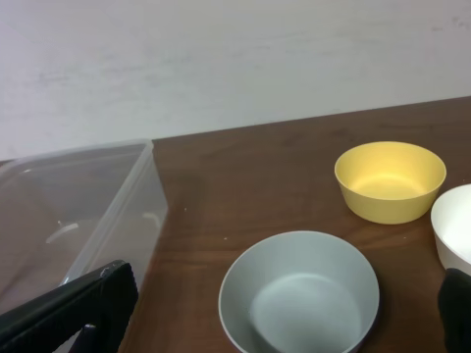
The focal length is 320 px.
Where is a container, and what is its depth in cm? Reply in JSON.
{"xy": [299, 295], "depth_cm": 28.2}
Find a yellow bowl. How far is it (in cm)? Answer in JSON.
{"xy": [391, 175], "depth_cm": 40.2}
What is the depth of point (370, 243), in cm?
32.1
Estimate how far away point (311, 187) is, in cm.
41.6
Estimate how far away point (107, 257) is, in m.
0.252
